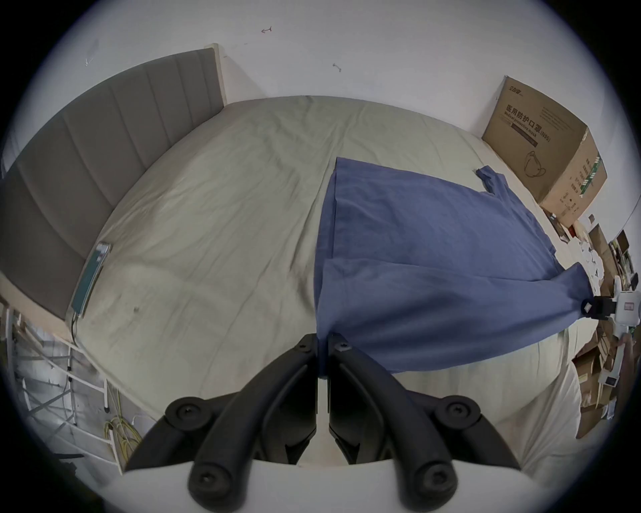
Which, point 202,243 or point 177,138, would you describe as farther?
point 177,138

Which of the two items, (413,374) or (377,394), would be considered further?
(413,374)

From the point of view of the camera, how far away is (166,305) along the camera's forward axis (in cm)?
18.5

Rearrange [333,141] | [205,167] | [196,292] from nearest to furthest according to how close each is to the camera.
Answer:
[196,292]
[205,167]
[333,141]

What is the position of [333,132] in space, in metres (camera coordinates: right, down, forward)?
(0.033, -0.333, 0.435)

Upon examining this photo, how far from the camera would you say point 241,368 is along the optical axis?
15.9 centimetres

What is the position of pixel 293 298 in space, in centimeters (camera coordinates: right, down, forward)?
(-3.0, 4.4, 20.2)

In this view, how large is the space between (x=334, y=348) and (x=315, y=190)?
0.853 feet

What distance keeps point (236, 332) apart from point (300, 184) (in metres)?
0.244

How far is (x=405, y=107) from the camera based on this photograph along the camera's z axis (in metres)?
0.722

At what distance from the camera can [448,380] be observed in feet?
0.507

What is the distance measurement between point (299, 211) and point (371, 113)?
0.619m

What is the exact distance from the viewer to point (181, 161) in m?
0.376

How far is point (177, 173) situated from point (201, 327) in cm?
39.0

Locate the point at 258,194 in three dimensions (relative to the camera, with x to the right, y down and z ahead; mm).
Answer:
(-101, -102, 289)

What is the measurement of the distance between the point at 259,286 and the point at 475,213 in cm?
37.7

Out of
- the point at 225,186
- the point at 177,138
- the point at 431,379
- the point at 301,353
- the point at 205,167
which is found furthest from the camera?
the point at 177,138

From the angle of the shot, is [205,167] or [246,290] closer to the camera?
[246,290]

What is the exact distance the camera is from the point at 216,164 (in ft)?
1.139

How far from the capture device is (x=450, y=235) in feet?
0.774

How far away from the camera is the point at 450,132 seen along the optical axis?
0.607 m

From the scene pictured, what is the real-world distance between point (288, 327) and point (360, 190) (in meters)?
0.228

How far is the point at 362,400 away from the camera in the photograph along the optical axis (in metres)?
0.056
